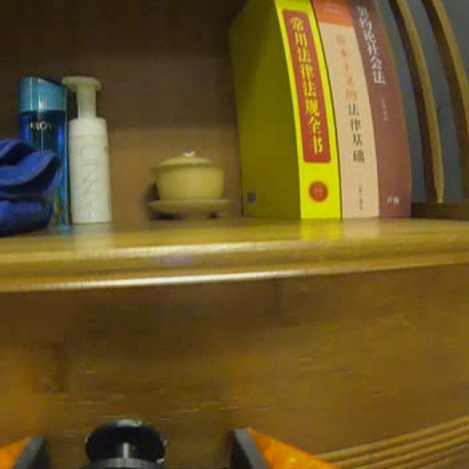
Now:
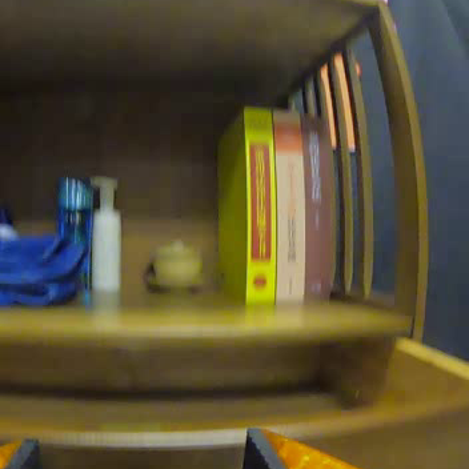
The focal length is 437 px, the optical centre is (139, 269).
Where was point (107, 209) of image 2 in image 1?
[87, 116]
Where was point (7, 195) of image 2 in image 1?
out of view
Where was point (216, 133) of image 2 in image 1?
[226, 24]
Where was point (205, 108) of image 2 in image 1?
[210, 1]
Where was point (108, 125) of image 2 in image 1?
[84, 22]
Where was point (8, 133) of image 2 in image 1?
out of view
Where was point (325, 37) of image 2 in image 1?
out of view
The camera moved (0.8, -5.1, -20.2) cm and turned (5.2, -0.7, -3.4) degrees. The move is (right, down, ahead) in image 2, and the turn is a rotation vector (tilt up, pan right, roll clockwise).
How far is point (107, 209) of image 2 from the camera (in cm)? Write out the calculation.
Same point in image 1: (87, 116)
Lens distortion: too large to triangulate
Estimated depth ≈ 70.4 cm
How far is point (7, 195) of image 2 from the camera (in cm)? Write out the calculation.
Same point in image 1: out of view, so can't triangulate
Estimated depth ≈ 75.3 cm
